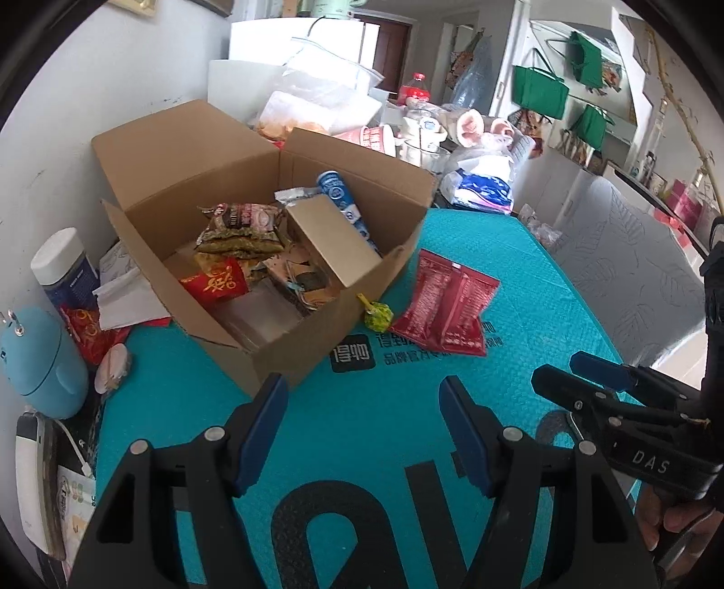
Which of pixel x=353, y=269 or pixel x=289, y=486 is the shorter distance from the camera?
pixel x=289, y=486
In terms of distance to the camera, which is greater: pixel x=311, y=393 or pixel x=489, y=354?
pixel x=489, y=354
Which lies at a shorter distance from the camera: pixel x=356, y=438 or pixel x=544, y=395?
pixel x=544, y=395
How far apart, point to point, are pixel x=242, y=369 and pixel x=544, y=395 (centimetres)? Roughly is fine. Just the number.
19
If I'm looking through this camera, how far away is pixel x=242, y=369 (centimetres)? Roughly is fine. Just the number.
16
